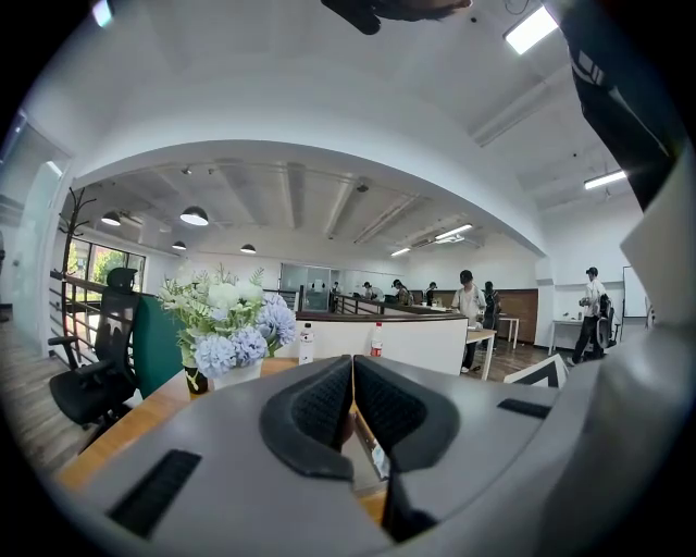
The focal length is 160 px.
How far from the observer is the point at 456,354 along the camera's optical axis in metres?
1.142

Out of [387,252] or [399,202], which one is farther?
[387,252]

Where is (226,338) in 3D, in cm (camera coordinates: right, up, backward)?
(-12.5, -6.4, -14.2)

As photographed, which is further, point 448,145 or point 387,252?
point 387,252

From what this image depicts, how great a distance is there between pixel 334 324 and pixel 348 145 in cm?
129.1

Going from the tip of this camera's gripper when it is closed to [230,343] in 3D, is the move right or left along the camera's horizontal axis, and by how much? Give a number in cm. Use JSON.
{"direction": "left", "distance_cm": 12.6}

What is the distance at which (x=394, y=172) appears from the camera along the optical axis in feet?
3.910

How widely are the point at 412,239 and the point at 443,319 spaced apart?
14.209 feet

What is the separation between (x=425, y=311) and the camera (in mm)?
1718

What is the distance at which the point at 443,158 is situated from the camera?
4.429 ft

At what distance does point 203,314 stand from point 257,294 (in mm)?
73

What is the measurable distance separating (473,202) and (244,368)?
2129 millimetres

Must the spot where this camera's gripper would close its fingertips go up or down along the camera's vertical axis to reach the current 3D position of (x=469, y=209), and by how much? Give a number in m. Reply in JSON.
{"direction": "up", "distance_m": 0.816}

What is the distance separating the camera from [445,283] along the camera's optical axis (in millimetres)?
4650

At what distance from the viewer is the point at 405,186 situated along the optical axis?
135.4 cm

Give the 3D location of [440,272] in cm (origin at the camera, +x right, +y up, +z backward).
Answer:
(299.0, 14.9, -481.6)

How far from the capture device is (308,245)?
17.329ft

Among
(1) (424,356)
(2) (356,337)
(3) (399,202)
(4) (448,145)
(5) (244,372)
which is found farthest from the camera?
(3) (399,202)

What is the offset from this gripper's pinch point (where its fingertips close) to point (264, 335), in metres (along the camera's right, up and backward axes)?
(-0.107, -0.017, -0.069)

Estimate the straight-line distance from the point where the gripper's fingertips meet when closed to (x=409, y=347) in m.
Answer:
1.075

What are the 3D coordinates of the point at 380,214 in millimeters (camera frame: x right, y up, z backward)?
(907, 1730, -4327)

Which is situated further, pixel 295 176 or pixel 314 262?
pixel 314 262

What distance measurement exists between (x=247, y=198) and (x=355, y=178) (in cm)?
286.6

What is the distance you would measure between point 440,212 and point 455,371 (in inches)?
148.11

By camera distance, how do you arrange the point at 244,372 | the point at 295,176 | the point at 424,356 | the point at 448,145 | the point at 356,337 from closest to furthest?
the point at 244,372, the point at 356,337, the point at 424,356, the point at 448,145, the point at 295,176

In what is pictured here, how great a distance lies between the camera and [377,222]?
14.695 feet

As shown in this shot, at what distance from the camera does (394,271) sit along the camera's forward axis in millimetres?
5612
